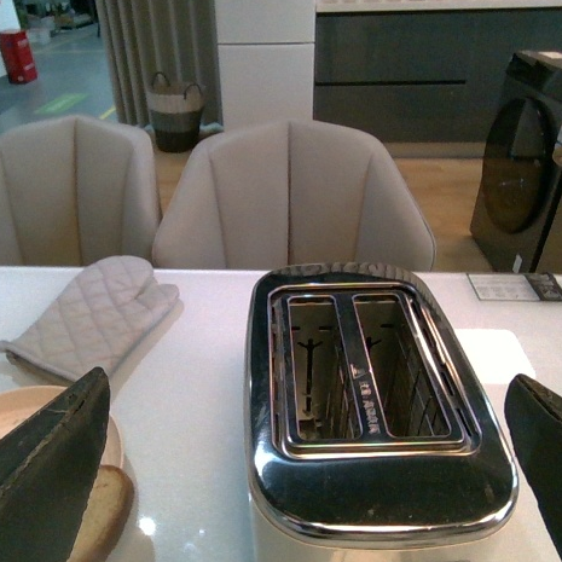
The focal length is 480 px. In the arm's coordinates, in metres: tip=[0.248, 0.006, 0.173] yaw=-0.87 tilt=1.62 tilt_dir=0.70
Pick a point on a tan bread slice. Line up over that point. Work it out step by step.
Tan bread slice: at (110, 503)
Going straight down, the gripper lands: below the image
Gap right in the image ≈ -0.144 m
Gap up in the image ≈ 0.184 m
Image right, in the arm's axes = (cos(yaw), sin(yaw)) = (cos(-0.87), sin(-0.87)) = (0.645, -0.764)
Image up, in the arm's axes = (-sin(yaw), cos(yaw)) = (0.764, 0.645)
Move = gap right × image right + gap up × image up = -0.144 × (0.645, -0.764) + 0.184 × (0.764, 0.645) = (0.048, 0.229) m
New position = tip + move = (0.248, 0.006) + (0.048, 0.229) = (0.296, 0.235) m
Length of the move = √(0.048² + 0.229²) = 0.234 m
Lined up before the move (within 0.02 m)? 0.234 ≥ 0.02, so no
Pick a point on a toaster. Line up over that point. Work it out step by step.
Toaster: at (378, 456)
Going straight down, the gripper lands: below the image
Gap right in the image ≈ 0.050 m
Gap up in the image ≈ 0.115 m
Image right, in the arm's axes = (cos(yaw), sin(yaw)) = (cos(-0.87), sin(-0.87)) = (0.645, -0.764)
Image up, in the arm's axes = (-sin(yaw), cos(yaw)) = (0.764, 0.645)
Move = gap right × image right + gap up × image up = 0.050 × (0.645, -0.764) + 0.115 × (0.764, 0.645) = (0.120, 0.036) m
New position = tip + move = (0.248, 0.006) + (0.120, 0.036) = (0.368, 0.042) m
Length of the move = √(0.120² + 0.036²) = 0.125 m
Lined up before the move (within 0.02 m)? 0.125 ≥ 0.02, so no
